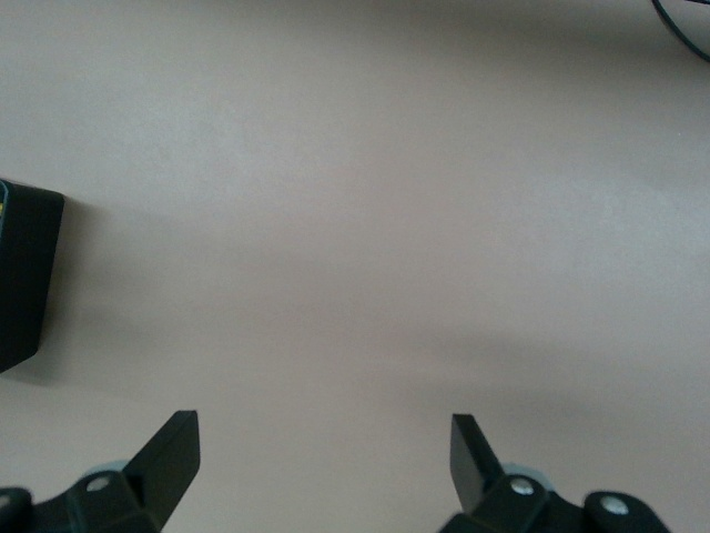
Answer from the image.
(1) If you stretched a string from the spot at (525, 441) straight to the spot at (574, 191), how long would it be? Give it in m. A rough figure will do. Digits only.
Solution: 0.34
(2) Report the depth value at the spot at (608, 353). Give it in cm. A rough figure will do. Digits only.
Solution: 56
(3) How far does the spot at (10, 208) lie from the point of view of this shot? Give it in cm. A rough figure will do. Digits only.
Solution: 45
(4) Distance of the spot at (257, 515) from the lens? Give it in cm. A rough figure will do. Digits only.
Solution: 59
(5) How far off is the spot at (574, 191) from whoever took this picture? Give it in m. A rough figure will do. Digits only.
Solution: 0.54
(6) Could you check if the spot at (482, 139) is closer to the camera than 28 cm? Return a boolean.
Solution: False
